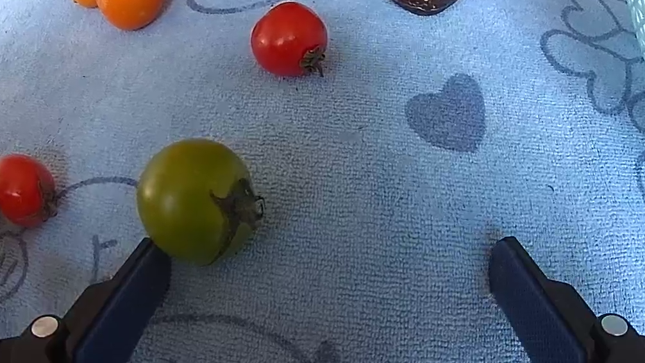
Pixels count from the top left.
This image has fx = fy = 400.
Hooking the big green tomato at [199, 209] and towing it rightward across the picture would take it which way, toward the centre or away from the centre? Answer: toward the centre
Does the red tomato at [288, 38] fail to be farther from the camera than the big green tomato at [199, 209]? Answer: no
